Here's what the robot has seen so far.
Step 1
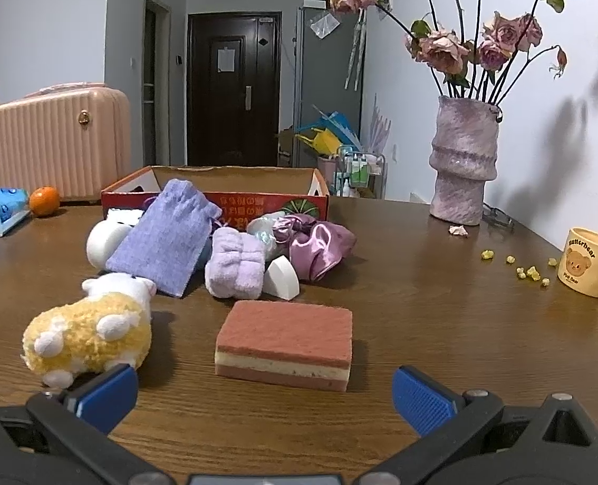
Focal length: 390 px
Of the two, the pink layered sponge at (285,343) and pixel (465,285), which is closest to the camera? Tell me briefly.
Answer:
Should be the pink layered sponge at (285,343).
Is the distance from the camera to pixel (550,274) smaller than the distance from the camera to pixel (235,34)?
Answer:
Yes.
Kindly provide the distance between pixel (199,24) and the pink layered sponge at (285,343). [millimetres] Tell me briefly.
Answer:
Approximately 5155 mm.
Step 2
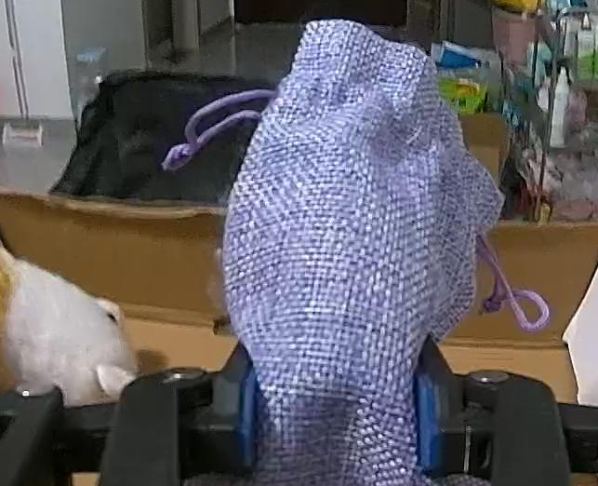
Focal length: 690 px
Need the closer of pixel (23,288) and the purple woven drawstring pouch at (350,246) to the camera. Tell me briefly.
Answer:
Going with the purple woven drawstring pouch at (350,246).
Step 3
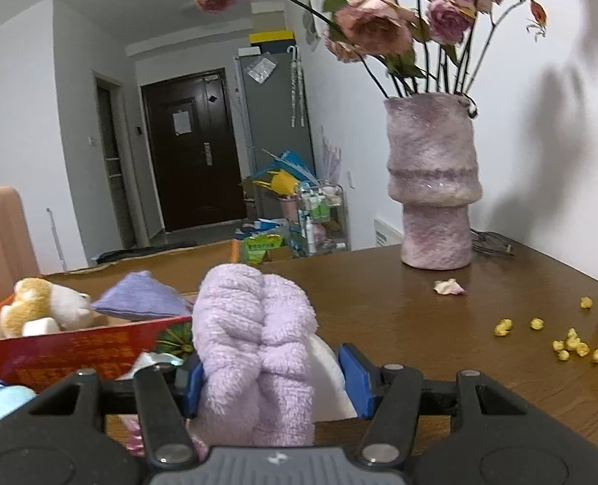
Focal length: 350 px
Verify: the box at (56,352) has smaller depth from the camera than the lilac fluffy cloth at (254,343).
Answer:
No.
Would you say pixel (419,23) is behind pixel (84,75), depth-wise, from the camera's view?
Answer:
No.
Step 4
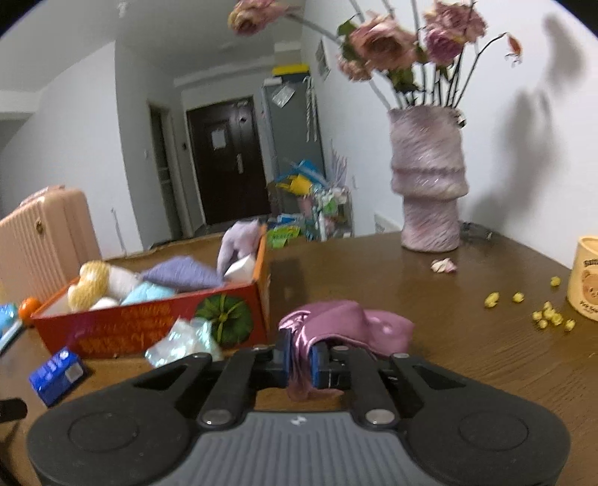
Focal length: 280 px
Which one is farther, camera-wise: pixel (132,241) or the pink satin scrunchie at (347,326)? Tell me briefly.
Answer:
Pixel (132,241).
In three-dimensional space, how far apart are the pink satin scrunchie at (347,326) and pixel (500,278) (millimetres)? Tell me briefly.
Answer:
Close to 313 mm.
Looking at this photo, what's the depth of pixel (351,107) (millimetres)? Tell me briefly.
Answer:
Maybe 1428 mm.
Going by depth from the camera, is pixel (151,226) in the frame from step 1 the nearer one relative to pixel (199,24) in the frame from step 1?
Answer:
Yes.
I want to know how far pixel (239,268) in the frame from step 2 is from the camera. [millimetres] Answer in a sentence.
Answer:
I'd estimate 134 mm.
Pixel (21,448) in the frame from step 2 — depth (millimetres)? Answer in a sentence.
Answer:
Pixel (21,448) in the frame from step 2 sits about 76 mm away.
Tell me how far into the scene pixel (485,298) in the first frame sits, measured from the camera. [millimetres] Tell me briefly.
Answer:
Roughly 433 mm from the viewpoint.
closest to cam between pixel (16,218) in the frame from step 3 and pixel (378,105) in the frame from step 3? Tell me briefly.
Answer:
Pixel (16,218) in the frame from step 3, it seems.
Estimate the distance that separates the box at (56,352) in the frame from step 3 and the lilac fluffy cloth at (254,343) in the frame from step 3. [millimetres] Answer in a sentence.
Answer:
It comes to 250 mm.
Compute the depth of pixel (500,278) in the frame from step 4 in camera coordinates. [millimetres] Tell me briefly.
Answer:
Estimated at 311 mm.
